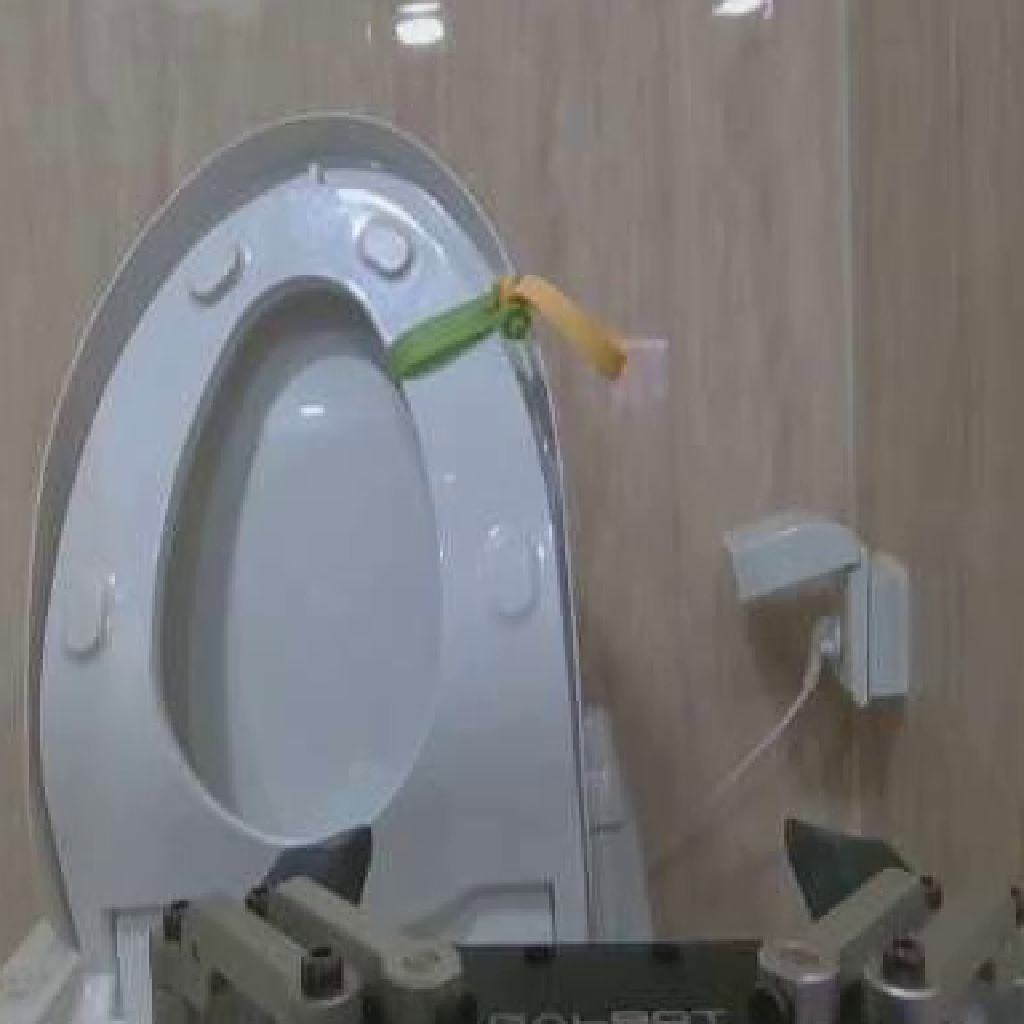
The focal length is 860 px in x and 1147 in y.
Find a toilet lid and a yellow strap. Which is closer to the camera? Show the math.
Toilet lid: pixel (302, 614), depth ≈ 64.8 cm
Yellow strap: pixel (508, 292), depth ≈ 58.6 cm
Comparison: 58.6 < 64.8
Answer: yellow strap
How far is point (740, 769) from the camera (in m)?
0.928
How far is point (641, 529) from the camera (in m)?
0.926
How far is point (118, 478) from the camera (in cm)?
60.7
